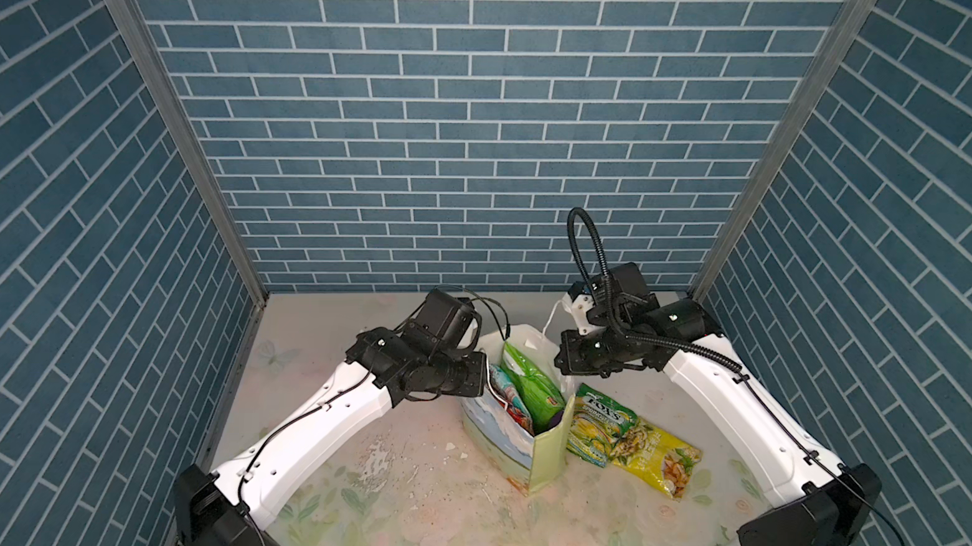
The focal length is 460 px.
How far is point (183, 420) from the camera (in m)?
0.938
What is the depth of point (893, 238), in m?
0.705
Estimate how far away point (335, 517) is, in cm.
86.4
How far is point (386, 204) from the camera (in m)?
1.058
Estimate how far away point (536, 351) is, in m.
0.844
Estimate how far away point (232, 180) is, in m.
1.004
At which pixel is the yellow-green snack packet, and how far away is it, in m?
(644, 449), 0.912 m
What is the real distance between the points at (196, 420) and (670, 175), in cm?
115.6
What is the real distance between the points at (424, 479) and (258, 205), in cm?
71.9
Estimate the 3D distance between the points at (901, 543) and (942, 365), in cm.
37.5
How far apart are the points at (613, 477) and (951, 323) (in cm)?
55.7
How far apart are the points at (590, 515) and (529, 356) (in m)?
0.325
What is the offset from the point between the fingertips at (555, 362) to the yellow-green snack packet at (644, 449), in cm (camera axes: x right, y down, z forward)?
20.1, 18.2, 12.4
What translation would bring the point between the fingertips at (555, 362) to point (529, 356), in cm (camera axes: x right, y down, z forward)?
-3.3, -0.7, 7.8
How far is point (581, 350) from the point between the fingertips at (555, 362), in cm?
10.9
